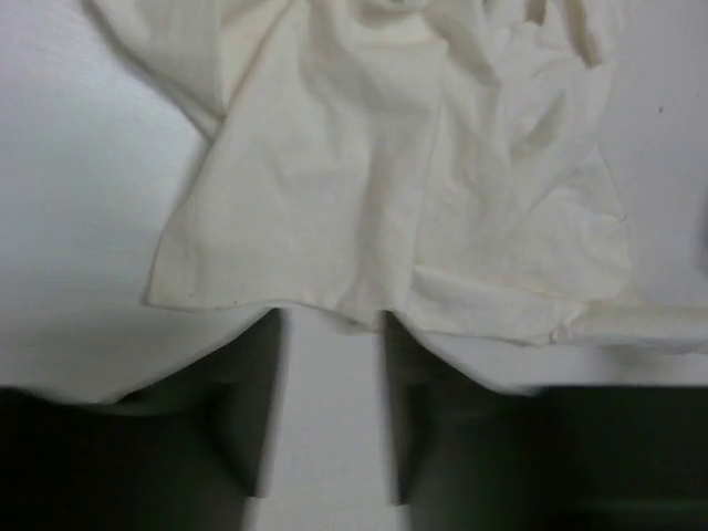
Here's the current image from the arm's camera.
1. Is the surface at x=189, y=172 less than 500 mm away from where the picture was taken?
yes
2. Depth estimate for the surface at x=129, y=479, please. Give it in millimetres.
Looks like 54 mm.
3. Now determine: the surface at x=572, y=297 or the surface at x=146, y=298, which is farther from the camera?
The surface at x=572, y=297, by depth.
